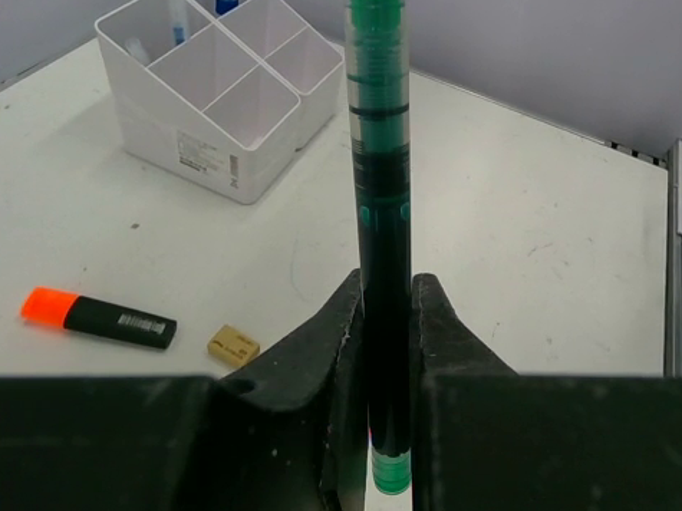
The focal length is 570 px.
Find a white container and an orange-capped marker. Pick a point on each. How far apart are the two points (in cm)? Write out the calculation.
White container: at (285, 43), depth ≈ 57.2 cm
Orange-capped marker: at (58, 309), depth ≈ 40.8 cm
Offset in the image plane ≈ 27.7 cm
Depth offset = 57.2 - 40.8 = 16.4 cm
Straight-line distance = √(offset in the image plane² + depth offset²) = √(27.7² + 16.4²) = 32.2 cm
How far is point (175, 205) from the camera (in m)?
0.515
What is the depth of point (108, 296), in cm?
43.9
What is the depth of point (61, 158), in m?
0.522
